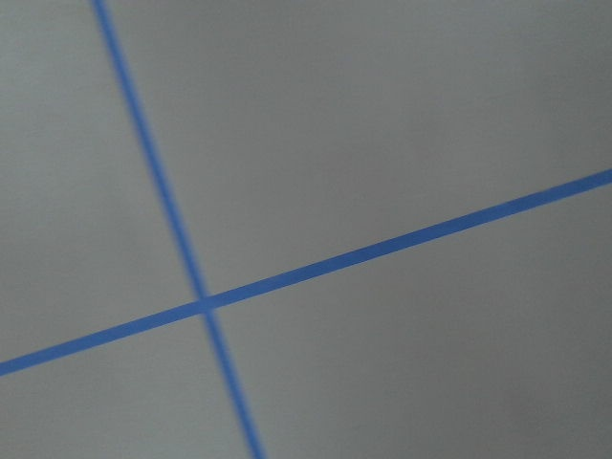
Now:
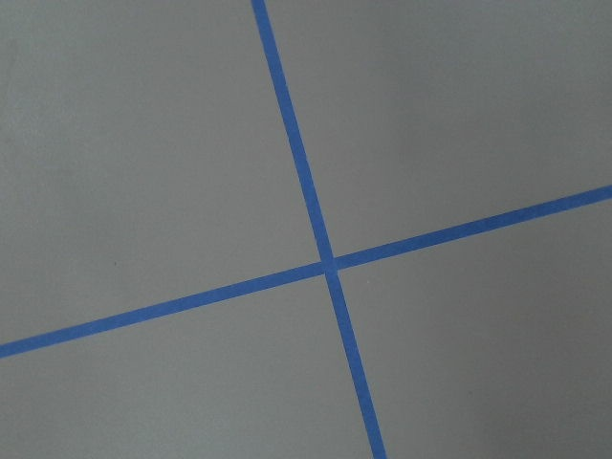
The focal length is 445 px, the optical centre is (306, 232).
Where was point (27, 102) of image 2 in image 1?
out of view
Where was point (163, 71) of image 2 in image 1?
[36, 123]
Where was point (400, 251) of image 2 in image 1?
[273, 287]
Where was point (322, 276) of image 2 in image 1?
[200, 315]
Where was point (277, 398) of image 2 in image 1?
[162, 438]
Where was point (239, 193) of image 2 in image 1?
[113, 238]
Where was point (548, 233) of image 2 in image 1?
[421, 262]
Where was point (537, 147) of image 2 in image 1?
[405, 176]
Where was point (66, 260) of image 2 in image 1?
out of view
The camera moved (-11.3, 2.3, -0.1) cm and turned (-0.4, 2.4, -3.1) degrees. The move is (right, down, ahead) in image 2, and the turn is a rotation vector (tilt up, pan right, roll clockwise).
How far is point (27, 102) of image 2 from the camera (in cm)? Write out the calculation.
In image 1: out of view, so can't triangulate
Depth by eye ≈ 34.2 cm
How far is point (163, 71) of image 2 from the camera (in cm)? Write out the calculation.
In image 1: (36, 123)
Lens distortion: small
With the camera's turn undone = (36, 123) rotated by (0.4, -2.4, 3.1) degrees = (16, 101)
Disparity in x = 16 − 163 = -147 px
Pixels from centre = 16 − 306 = -290 px
Depth = (focal length × move right − pixels from centre × move ahead) / disparity = (445 × (-11.3) − (-290) × (-0.1)) / (-147) = (-5028.5 − 29) / (-147) = -5057.5 / (-147) = 34.4 cm
